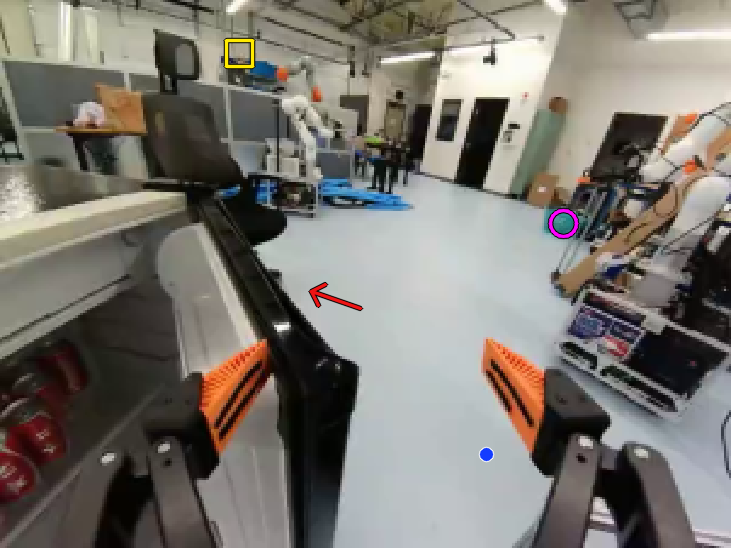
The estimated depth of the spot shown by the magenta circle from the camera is 13 feet.
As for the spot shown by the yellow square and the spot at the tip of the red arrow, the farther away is the spot shown by the yellow square.
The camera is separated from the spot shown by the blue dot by 3 feet.
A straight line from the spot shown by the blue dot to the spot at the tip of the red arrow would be 4 feet long.
